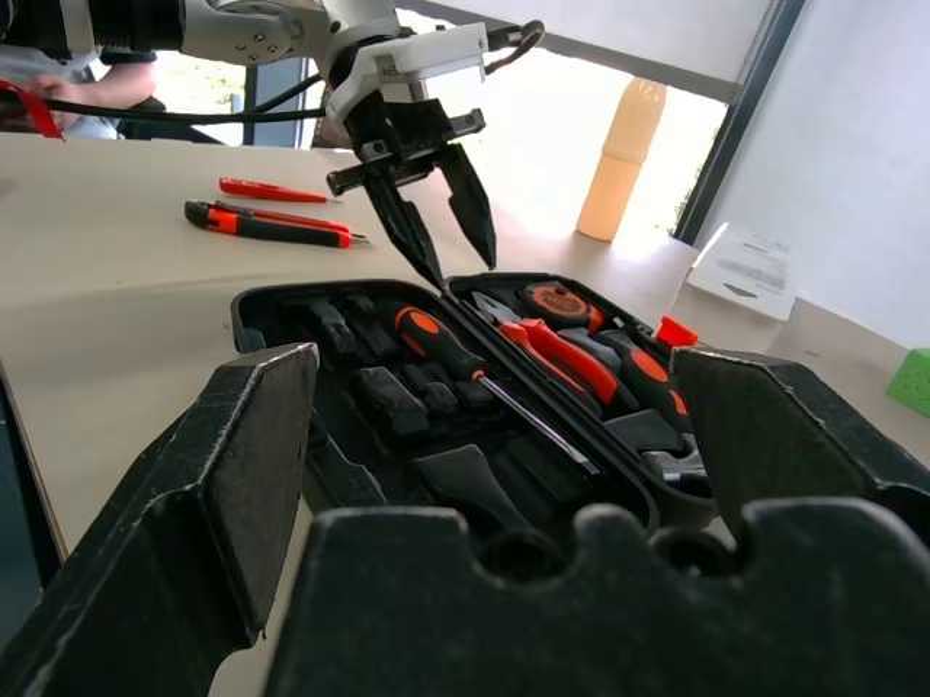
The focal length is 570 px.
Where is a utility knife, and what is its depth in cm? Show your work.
Position in the image: (262, 224)
Edges: (185, 212), (357, 241)
Apparent size = √((357 − 185)² + (241 − 212)²) = 174 px
True size ≈ 13.9 cm
Depth = focal length × true size ÷ apparent size = 570 × 13.9 ÷ 174 = 45.5 cm
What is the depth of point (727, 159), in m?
0.866
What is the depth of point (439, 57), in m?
0.283
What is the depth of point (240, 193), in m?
0.535
